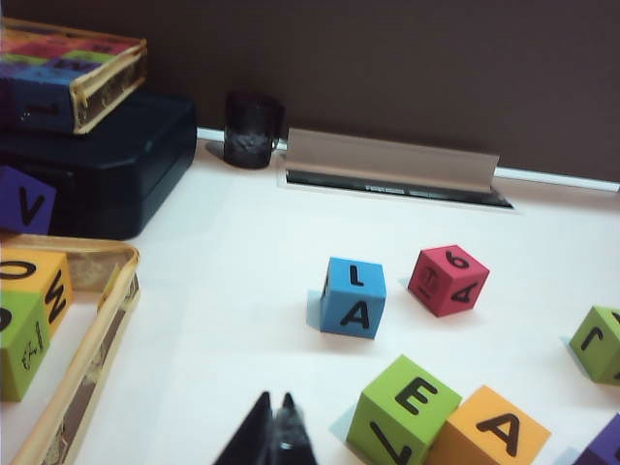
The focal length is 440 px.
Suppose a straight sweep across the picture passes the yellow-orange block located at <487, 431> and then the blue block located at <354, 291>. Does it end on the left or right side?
left
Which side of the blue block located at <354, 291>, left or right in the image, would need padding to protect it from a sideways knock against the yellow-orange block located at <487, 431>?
right
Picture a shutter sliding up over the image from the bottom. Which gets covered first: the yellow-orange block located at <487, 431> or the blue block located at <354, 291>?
the yellow-orange block
